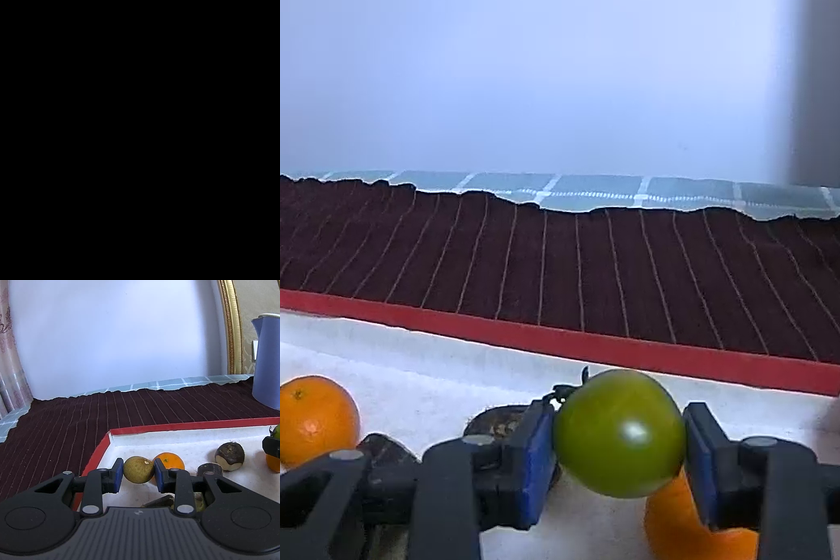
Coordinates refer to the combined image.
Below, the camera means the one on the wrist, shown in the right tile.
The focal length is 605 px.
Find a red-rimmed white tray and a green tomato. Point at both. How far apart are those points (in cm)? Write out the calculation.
Red-rimmed white tray: pixel (519, 330), depth ≈ 26.7 cm
Green tomato: pixel (620, 433), depth ≈ 12.7 cm
Gap in the image plane ≈ 4.6 cm
Depth gap = 26.7 − 12.7 = 14.0 cm
Straight-line distance = √(gap in the image plane² + depth gap²) = √(4.6² + 14.0²) = 14.7 cm
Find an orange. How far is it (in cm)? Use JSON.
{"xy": [310, 419], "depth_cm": 21.1}
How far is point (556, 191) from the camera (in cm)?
56.5
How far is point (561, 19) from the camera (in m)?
0.780
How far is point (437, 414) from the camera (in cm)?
26.0
